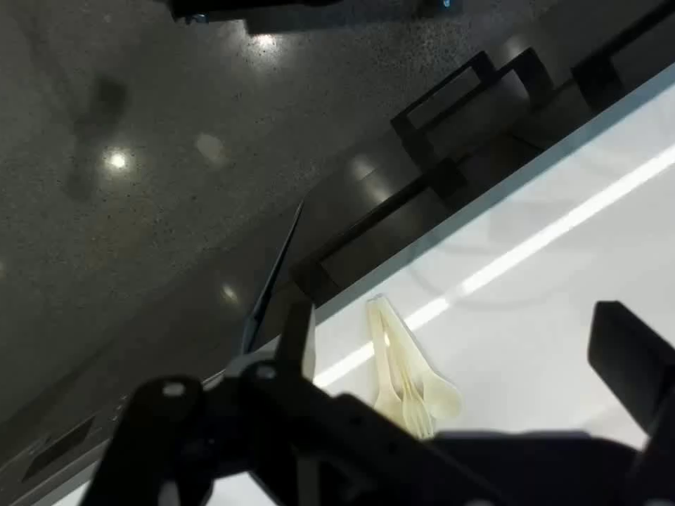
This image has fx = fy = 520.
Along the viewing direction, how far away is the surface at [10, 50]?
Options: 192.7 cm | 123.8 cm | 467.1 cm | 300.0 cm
123.8 cm
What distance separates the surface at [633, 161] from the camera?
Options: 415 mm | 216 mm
415 mm
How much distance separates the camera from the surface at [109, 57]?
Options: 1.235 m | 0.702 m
1.235 m
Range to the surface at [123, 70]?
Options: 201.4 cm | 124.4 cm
124.4 cm
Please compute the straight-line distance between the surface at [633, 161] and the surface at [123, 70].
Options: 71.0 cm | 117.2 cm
117.2 cm
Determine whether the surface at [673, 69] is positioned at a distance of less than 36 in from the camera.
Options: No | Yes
Yes
